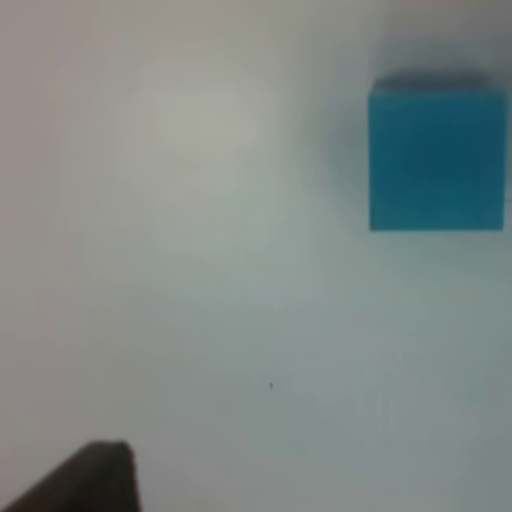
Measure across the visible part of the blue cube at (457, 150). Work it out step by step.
Actual size ~ 3.9 cm
Edges: (369, 150), (506, 150)
Size in the image = 506 - 369 = 137 px
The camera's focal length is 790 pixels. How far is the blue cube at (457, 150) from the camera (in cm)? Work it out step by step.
Depth = focal length * actual size / size in the image = 790 * 3.9 / 137 = 22.5 cm
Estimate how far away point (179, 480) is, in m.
0.310
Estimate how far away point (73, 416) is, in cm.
30.3
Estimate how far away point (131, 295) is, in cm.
28.8
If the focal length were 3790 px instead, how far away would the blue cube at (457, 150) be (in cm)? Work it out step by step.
Depth = focal length * actual size / size in the image = 3790 * 3.9 / 137 = 107.9 cm
